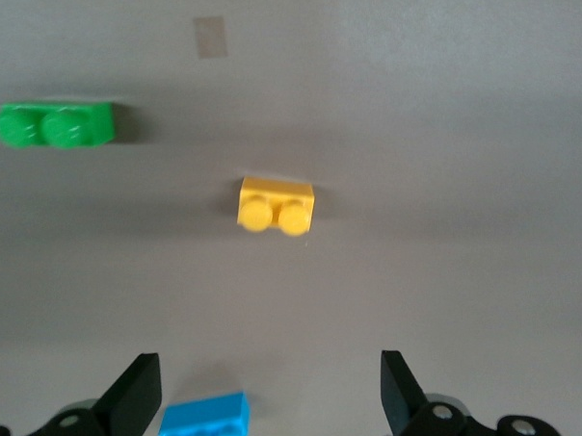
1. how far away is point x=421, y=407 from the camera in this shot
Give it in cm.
Around 11.0 centimetres.
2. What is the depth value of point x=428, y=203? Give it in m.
Depth: 0.362 metres.
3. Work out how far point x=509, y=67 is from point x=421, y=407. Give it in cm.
Around 31.5 centimetres.
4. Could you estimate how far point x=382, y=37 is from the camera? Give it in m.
Looks like 0.302 metres.
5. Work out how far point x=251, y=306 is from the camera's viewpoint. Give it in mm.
396 millimetres or so.
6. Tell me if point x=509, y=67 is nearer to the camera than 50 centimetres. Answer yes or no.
yes
